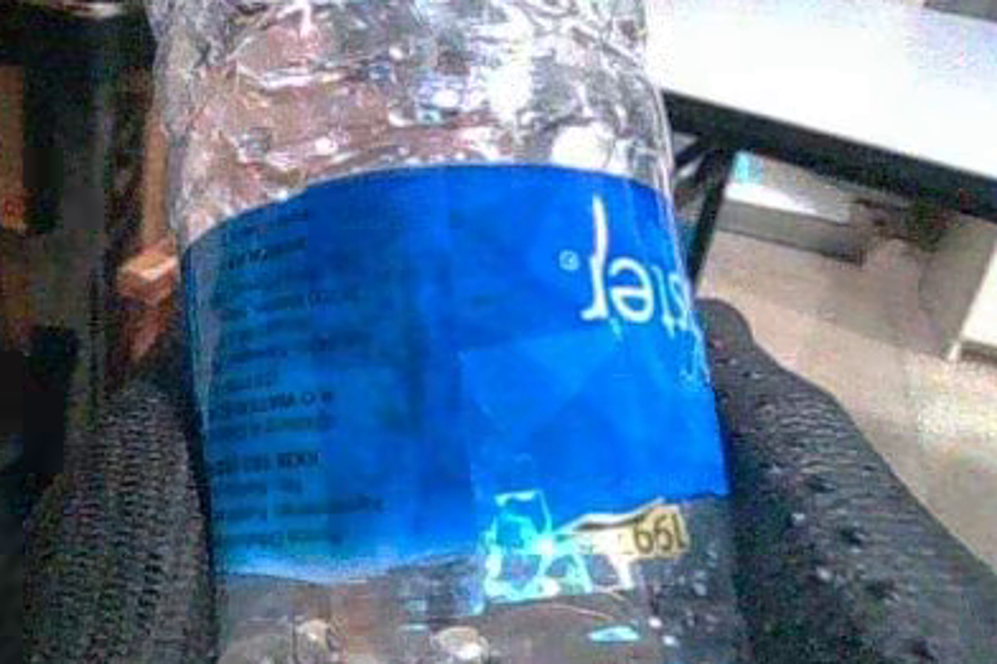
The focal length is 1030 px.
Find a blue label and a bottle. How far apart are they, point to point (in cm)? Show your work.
Blue label: at (446, 357), depth ≈ 6.8 cm
Bottle: at (481, 662), depth ≈ 6.6 cm
Difference in the image plane ≈ 2.0 cm
Depth difference = 6.8 - 6.6 = 0.2 cm
Straight-line distance = √(difference in the image plane² + depth difference²) = √(2.0² + 0.2²) = 2.0 cm
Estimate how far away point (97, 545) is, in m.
0.067
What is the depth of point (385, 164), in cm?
7.4
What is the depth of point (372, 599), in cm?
6.7
